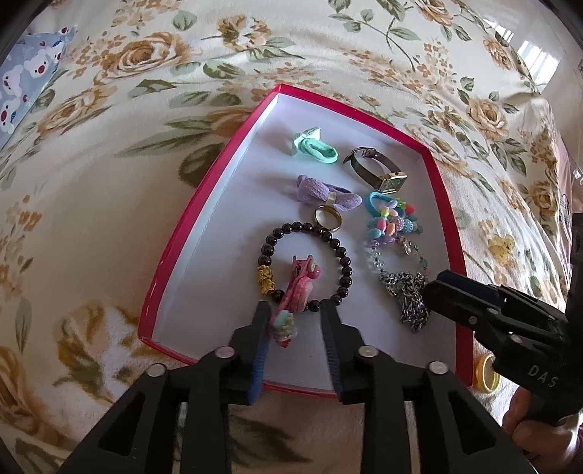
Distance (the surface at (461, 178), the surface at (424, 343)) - 27.2 centimetres
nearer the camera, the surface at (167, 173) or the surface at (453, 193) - the surface at (167, 173)
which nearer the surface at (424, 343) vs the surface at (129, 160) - the surface at (424, 343)
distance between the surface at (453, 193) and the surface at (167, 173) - 33.4 centimetres
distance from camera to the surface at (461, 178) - 28.8 centimetres
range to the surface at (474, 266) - 20.7 centimetres
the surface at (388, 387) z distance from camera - 5.8 centimetres
